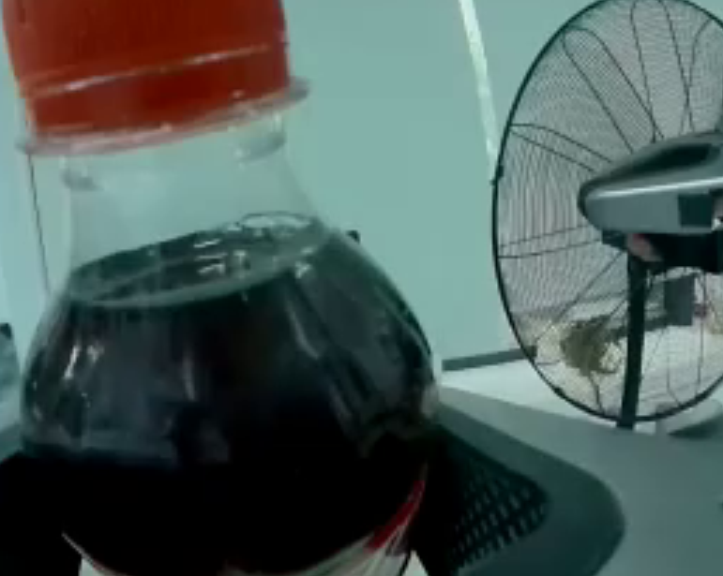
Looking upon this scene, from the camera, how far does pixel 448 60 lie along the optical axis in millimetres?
1291

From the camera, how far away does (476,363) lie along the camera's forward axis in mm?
1585

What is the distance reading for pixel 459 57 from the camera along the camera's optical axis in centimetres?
129.3

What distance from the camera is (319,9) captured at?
119.8 cm

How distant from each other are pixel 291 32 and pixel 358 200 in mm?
605

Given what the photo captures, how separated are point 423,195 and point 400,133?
0.214 m

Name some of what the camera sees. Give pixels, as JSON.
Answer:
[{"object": "bottle", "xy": [223, 425]}]

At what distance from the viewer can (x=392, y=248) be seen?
143.5 cm

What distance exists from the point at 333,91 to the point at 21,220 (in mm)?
1222

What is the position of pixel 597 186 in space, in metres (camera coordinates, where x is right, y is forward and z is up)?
(0.146, 0.253, 0.055)

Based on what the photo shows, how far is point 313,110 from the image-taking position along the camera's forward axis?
1287 millimetres

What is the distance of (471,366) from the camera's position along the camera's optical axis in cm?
159.3

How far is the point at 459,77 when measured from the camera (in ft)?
4.299

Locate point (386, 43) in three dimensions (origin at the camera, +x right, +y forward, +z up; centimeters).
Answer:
(11.7, 125.5, 77.9)

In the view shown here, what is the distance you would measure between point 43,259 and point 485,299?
1616 millimetres
